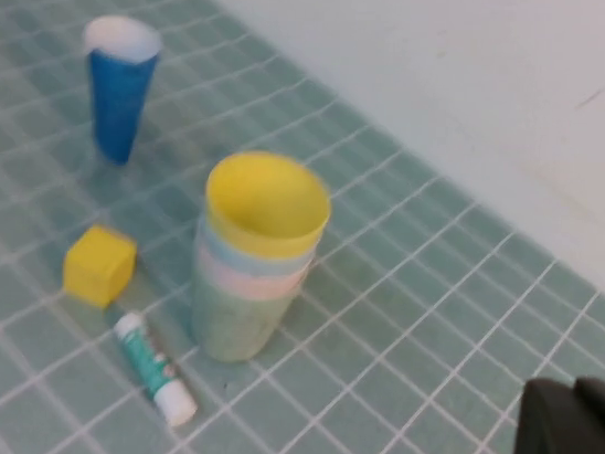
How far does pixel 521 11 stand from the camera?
0.612 m

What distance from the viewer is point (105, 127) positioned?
0.543 meters

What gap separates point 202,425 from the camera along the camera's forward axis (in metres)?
0.447

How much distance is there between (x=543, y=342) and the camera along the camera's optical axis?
23.25 inches

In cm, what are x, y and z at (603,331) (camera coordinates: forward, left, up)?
(62.1, -27.8, -9.7)

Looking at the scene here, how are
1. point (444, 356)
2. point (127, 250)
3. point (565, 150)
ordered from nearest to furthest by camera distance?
point (127, 250), point (444, 356), point (565, 150)

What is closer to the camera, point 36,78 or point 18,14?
point 36,78

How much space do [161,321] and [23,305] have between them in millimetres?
97

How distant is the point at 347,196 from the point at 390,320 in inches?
5.99

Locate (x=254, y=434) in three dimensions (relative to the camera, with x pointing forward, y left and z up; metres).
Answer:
(0.453, 0.033, -0.142)

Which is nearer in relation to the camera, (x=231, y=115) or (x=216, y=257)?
(x=216, y=257)

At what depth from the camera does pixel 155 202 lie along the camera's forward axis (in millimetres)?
583

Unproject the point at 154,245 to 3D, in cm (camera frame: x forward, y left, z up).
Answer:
(54.9, 12.2, -1.6)

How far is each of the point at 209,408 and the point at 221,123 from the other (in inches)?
12.95

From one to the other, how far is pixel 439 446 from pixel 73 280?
0.292m

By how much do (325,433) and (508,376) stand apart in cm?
17.7

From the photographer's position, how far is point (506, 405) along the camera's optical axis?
530 millimetres

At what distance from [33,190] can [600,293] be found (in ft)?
1.748

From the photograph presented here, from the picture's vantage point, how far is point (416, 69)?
2.296 ft

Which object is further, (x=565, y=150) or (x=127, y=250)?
(x=565, y=150)

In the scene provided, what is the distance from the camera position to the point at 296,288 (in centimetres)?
44.4

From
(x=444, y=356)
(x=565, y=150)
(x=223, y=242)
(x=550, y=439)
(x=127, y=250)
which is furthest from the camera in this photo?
(x=565, y=150)

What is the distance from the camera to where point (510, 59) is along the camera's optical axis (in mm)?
635
